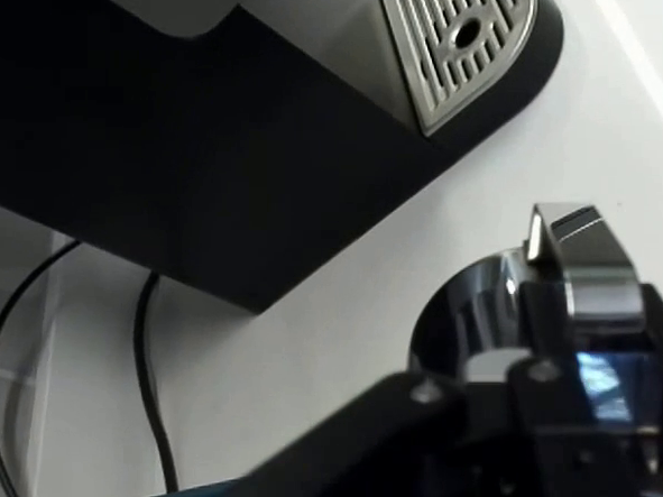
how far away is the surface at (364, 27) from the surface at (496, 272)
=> 47.5 cm.
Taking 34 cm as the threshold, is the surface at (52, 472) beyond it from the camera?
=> Yes.
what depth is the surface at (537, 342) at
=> 13.9 cm.
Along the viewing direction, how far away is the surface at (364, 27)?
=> 62.6 cm.
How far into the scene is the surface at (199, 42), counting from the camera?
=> 50.6 cm.
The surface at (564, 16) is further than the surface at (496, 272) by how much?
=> 39.4 cm.
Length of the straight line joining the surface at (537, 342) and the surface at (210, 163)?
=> 46.1 cm.
